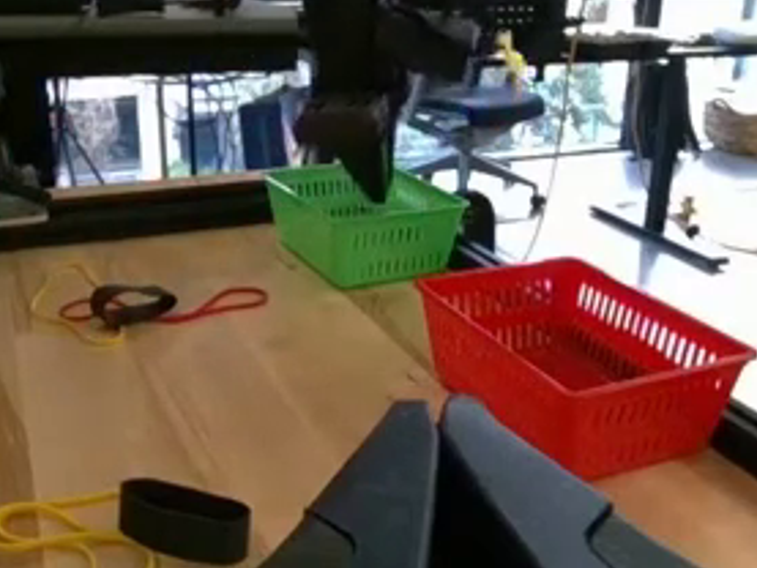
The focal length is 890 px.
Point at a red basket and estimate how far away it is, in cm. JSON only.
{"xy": [599, 410], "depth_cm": 38.5}
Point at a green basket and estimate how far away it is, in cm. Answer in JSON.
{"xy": [362, 241], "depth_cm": 62.4}
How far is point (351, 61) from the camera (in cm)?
58.9
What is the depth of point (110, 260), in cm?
69.0
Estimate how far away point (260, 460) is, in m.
0.430
